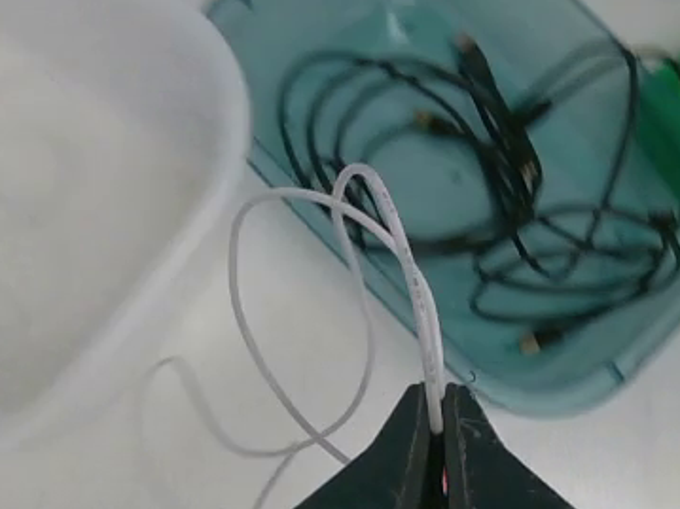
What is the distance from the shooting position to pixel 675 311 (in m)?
0.461

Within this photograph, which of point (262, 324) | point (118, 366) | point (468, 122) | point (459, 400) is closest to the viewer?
point (459, 400)

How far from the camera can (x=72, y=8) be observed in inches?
19.68

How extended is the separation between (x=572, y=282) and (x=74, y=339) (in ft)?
1.159

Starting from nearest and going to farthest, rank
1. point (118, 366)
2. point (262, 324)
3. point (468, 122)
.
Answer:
point (118, 366) → point (262, 324) → point (468, 122)

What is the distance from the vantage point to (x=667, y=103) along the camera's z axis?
50.9cm

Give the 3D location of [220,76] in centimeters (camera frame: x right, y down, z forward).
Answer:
(-6.3, -9.5, 42.3)

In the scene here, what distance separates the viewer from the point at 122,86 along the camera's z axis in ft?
1.772

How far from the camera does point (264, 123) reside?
534 mm

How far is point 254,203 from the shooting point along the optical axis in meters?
0.557

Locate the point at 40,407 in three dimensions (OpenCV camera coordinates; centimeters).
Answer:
(-14.2, 7.4, 37.2)

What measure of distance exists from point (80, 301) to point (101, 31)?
17.7 centimetres

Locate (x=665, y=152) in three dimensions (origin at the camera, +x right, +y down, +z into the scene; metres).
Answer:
(0.241, -0.077, 0.531)

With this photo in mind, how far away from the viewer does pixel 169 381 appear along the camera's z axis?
52.0 centimetres

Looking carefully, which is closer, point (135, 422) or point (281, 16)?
point (135, 422)

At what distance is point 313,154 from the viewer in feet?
1.769

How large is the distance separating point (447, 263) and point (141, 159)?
0.232 meters

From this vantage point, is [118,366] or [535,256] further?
[535,256]

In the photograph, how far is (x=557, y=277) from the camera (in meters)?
0.542

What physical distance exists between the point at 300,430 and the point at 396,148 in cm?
22.2

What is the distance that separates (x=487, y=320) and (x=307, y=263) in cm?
13.7

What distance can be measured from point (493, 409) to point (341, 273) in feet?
0.482
